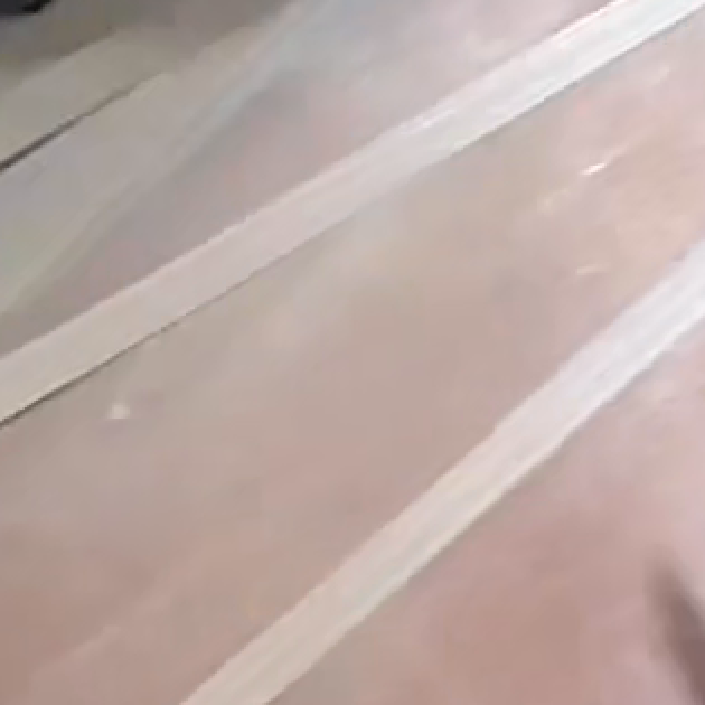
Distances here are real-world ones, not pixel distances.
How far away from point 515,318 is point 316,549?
132 millimetres

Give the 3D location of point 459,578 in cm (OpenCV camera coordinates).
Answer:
(4.5, 9.5, 53.1)

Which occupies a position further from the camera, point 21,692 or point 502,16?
point 502,16

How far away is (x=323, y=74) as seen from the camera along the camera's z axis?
59.2 centimetres

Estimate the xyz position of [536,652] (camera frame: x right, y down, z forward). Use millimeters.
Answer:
(77, 126, 531)

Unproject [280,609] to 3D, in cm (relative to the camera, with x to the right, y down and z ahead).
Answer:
(-2.9, 10.6, 52.5)

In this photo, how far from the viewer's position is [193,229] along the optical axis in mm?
601

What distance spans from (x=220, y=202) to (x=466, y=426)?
155 millimetres

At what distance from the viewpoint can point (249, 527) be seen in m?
0.53

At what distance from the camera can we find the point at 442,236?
55.7cm

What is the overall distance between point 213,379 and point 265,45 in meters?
0.16

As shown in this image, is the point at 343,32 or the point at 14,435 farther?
the point at 343,32

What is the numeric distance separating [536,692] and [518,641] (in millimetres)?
23

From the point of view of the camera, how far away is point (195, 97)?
1.962ft

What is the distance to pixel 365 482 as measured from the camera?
54.2 cm

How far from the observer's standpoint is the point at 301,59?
0.59 meters

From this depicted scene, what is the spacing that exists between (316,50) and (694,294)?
202 mm

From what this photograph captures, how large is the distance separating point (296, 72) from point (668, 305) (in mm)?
197

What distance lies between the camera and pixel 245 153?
0.60 metres

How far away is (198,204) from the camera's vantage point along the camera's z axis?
1.968 feet
